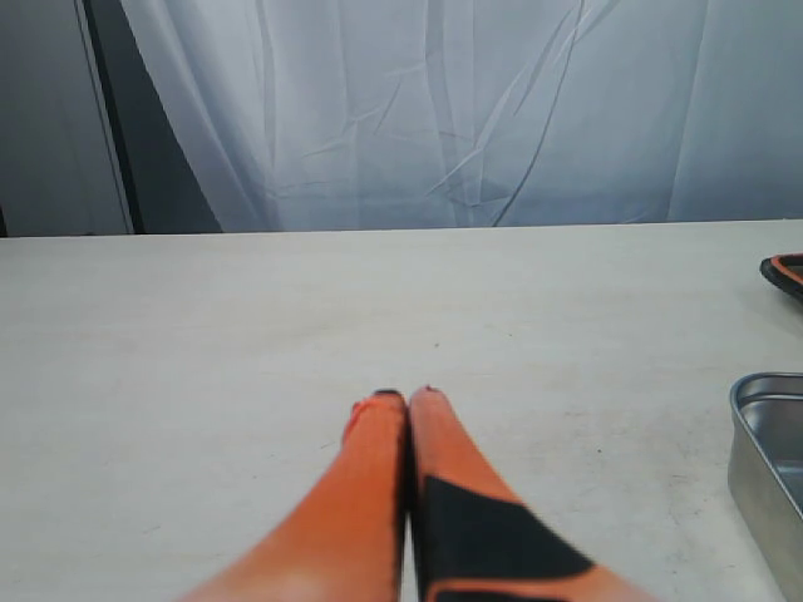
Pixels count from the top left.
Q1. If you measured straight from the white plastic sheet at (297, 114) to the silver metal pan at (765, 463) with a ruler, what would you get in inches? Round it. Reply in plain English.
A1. roughly 23 in

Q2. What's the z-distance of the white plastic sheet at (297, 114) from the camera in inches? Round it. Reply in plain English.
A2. Close to 29 in.

